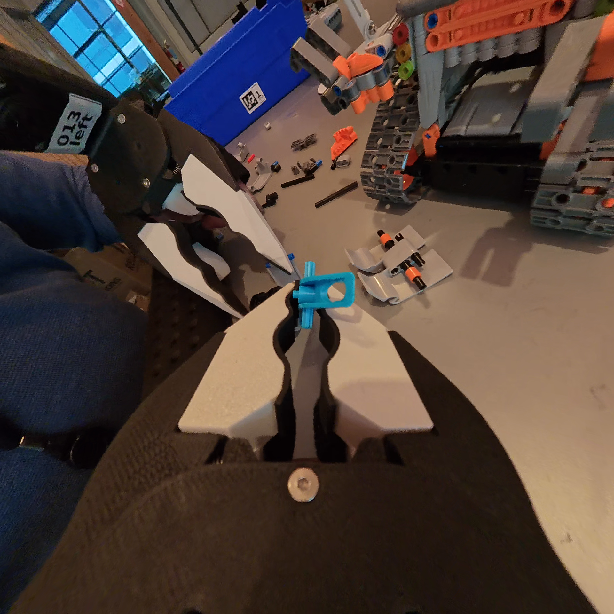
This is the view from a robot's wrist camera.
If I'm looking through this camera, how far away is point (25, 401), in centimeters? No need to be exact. 19 cm, roughly.
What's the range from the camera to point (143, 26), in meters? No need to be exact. About 3.40 m.
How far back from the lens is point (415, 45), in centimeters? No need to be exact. Somewhere near 14 cm.
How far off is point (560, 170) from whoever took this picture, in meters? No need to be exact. 0.08 m or so.
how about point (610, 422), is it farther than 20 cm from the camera No
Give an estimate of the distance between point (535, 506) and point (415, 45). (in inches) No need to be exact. roughly 9 in
